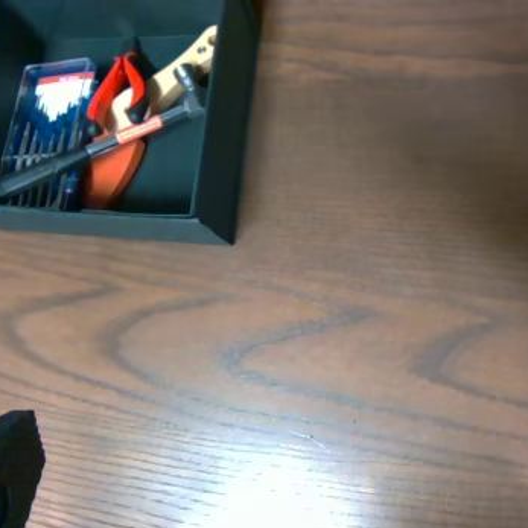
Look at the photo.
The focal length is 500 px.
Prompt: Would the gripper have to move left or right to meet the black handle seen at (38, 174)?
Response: The black handle seen at (38, 174) is positioned to the gripper's left.

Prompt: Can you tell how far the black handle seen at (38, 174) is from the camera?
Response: The black handle seen at (38, 174) appears at a camera distance of 358 millimetres.

